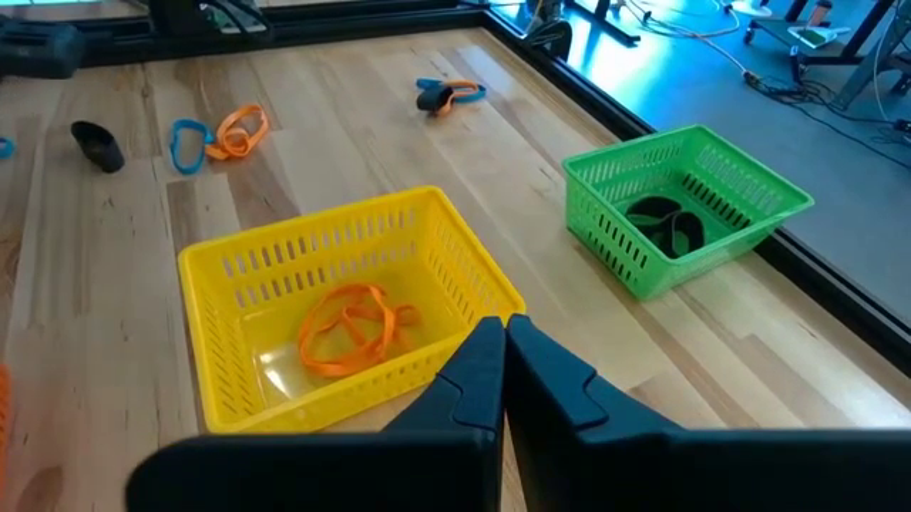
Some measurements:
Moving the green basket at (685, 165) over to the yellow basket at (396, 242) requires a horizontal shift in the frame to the left.
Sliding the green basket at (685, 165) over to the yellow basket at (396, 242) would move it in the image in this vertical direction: down.
